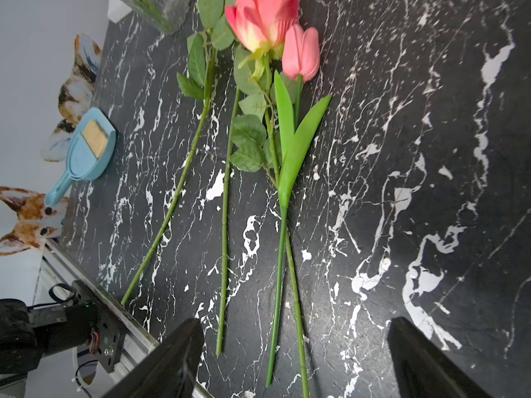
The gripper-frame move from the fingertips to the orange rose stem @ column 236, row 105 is eight centimetres left, six centimetres up and twenty-four centimetres forward.
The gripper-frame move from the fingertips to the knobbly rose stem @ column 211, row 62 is twelve centimetres left, eleven centimetres up and twenty-nine centimetres forward.
